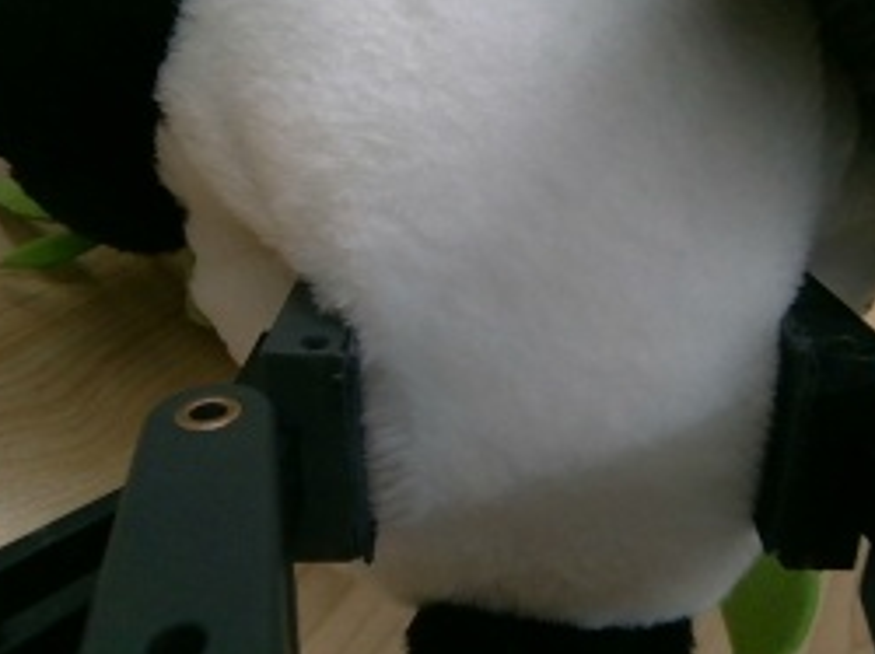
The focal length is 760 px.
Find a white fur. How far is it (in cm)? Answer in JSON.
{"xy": [495, 75], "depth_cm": 7.4}
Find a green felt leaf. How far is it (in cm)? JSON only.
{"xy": [50, 250], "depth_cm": 17.7}
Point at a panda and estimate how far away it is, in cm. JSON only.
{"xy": [435, 82], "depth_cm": 7.5}
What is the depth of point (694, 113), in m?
0.075
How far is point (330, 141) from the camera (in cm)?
7.8
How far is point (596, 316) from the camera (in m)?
0.076
